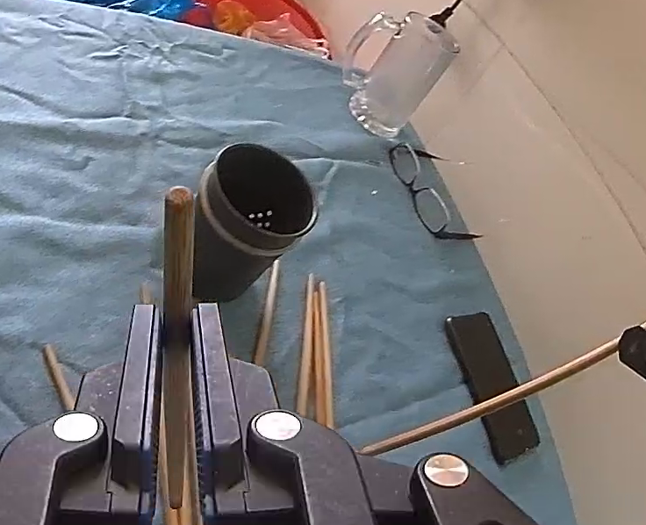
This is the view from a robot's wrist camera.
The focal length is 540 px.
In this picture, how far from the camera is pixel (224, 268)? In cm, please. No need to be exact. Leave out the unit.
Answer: 37
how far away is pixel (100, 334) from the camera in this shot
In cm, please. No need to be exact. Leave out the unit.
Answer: 34
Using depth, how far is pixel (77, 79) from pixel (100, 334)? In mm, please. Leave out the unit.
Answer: 268
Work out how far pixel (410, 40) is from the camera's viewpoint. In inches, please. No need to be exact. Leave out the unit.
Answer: 24
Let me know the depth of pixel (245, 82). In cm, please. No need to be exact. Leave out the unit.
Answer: 60
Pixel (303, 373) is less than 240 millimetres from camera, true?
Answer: No
